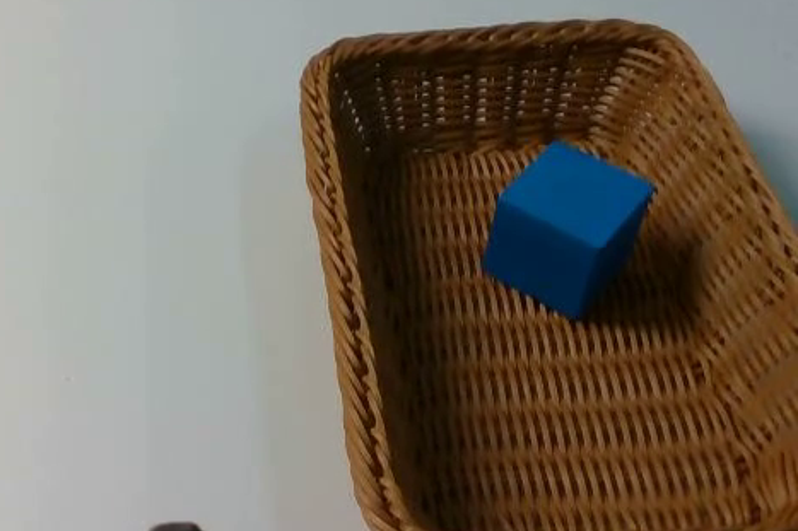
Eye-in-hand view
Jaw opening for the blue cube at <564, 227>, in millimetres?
66
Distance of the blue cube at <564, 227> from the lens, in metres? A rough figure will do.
0.46
